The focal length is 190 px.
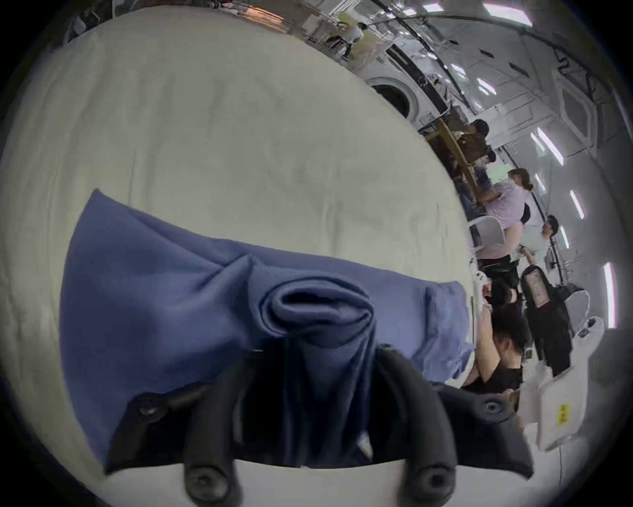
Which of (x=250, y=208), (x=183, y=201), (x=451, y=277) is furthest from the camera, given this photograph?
(x=451, y=277)

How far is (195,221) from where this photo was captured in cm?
9.4

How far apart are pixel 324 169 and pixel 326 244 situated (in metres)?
0.083

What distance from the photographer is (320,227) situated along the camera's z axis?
15.3 centimetres

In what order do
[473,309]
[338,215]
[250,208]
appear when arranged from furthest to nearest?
1. [473,309]
2. [338,215]
3. [250,208]

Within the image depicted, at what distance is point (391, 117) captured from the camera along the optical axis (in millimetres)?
499

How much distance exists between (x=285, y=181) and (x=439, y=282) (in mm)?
311

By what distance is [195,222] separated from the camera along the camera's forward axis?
0.094 metres

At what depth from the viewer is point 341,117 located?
0.810ft

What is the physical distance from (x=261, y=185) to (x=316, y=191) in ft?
0.169

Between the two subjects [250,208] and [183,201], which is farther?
[250,208]

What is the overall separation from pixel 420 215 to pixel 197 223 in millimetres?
345

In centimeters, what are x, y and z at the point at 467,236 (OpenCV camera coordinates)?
(70.1, -8.0, 69.0)

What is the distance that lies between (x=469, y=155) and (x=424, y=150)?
895mm

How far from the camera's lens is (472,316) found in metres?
0.456

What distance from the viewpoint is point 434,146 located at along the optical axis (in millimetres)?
1588

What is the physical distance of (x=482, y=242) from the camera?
3.695 ft

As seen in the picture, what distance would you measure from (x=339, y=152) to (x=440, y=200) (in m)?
0.450

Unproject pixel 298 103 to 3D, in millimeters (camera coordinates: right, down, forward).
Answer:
(-24, -194, 191)

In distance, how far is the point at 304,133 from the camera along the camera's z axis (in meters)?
0.177

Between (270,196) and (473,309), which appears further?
(473,309)

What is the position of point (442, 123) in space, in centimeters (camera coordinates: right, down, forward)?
(86.4, -90.2, 89.7)

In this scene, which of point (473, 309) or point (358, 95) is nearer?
point (358, 95)
